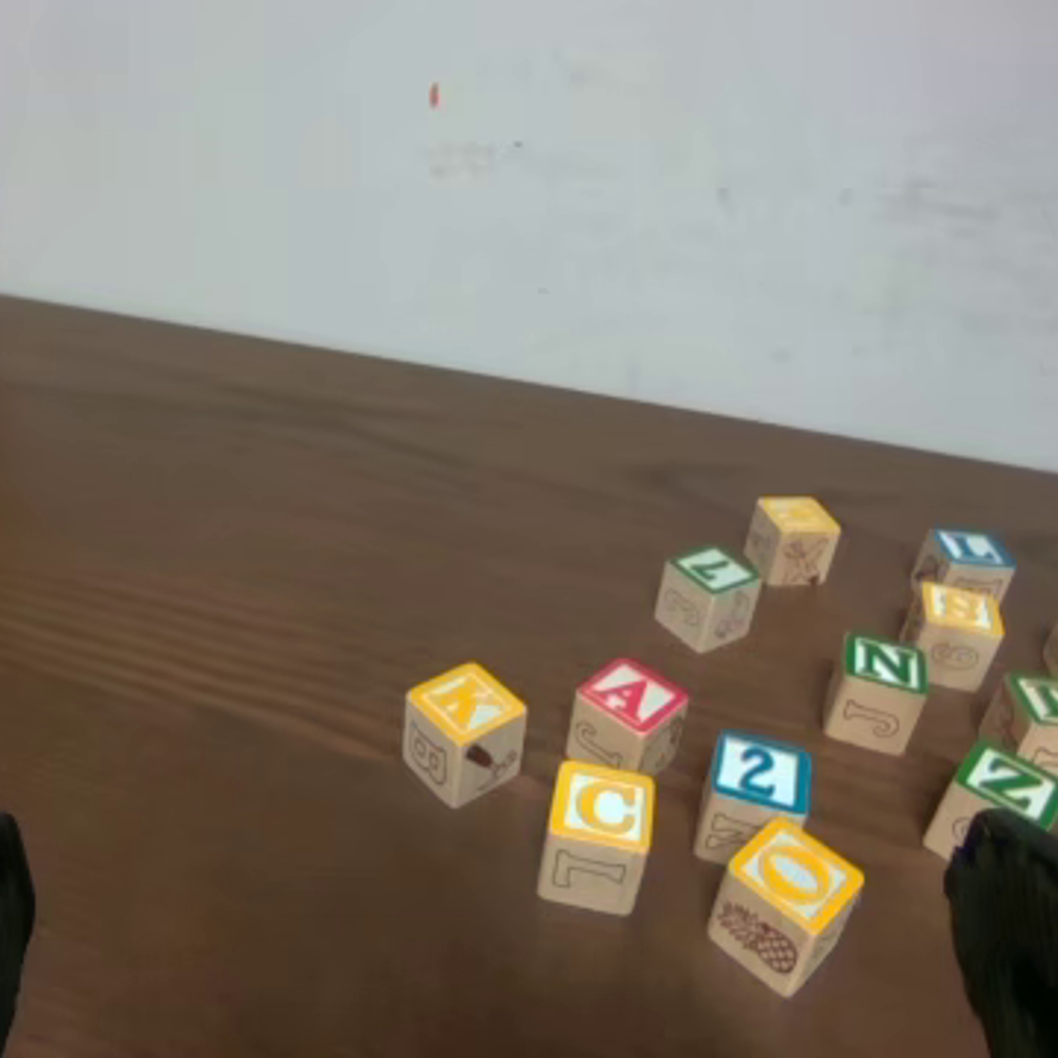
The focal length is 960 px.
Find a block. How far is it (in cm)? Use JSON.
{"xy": [792, 883], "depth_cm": 26.5}
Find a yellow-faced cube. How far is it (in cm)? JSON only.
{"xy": [792, 542], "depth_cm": 43.3}
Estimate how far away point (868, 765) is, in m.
0.350
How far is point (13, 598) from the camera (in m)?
0.393
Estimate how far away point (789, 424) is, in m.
0.605
